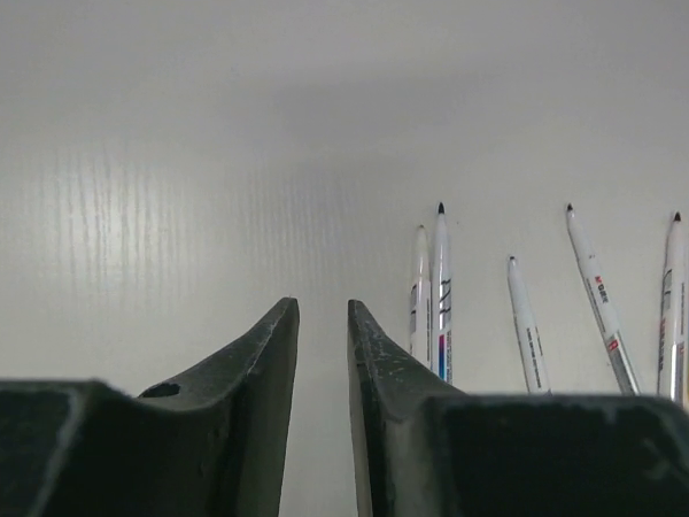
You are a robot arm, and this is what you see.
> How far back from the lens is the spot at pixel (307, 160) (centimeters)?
Approximately 24.0 centimeters
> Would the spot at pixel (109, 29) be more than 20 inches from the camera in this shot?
No
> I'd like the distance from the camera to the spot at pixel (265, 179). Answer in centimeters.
Approximately 23.3 centimeters
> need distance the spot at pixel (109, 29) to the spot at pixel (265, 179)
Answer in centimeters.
Approximately 11.7 centimeters
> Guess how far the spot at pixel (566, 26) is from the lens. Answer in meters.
Approximately 0.291 meters
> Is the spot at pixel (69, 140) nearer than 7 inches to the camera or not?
No
